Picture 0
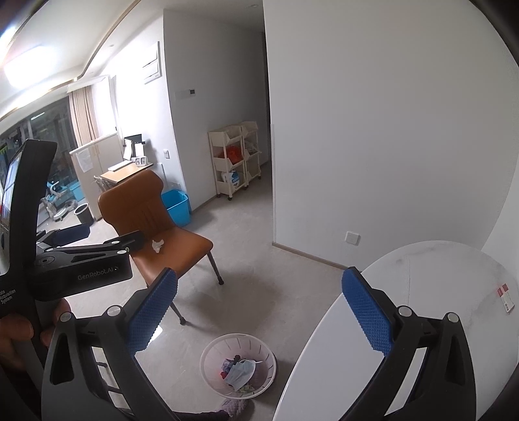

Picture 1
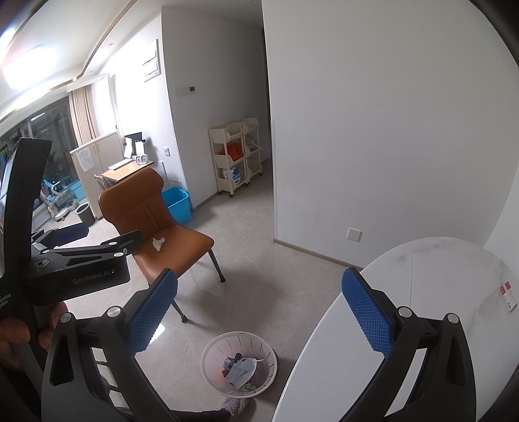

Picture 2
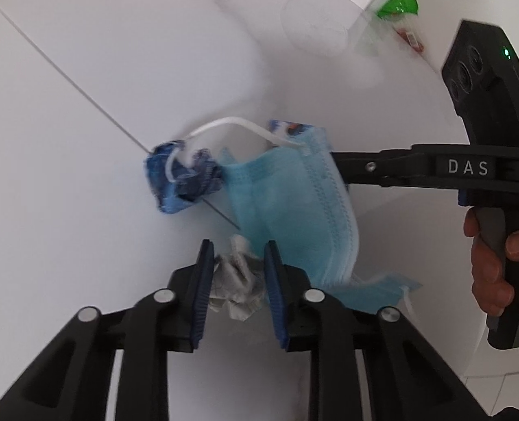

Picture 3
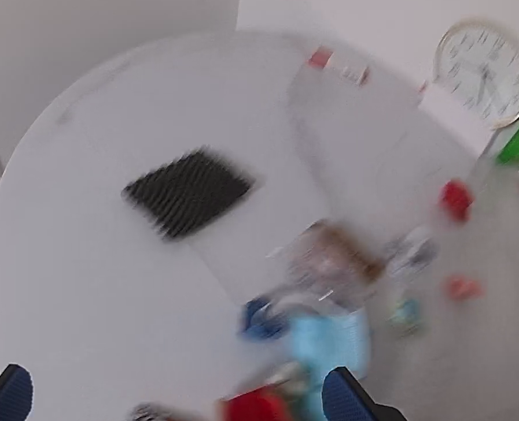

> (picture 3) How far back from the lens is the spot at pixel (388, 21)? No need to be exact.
Looks like 0.9 m.
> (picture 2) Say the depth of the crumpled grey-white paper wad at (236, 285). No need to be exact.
0.1 m.
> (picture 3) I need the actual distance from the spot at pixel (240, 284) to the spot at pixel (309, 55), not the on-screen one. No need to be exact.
Looks like 0.7 m.
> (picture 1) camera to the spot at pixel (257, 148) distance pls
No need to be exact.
Looks like 2.7 m.
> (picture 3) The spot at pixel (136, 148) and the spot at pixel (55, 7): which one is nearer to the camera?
Looks like the spot at pixel (136, 148).
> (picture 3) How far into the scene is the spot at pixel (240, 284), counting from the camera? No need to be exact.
Depth: 0.4 m.
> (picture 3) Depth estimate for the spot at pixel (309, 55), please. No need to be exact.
Roughly 0.8 m.
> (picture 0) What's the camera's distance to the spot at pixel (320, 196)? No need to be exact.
The spot at pixel (320, 196) sits about 1.3 m away.
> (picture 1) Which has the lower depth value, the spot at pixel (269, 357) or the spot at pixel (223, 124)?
Looks like the spot at pixel (269, 357).
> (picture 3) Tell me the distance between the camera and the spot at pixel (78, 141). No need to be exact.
It's about 0.5 m away.
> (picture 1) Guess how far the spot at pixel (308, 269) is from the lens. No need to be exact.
Around 1.5 m.
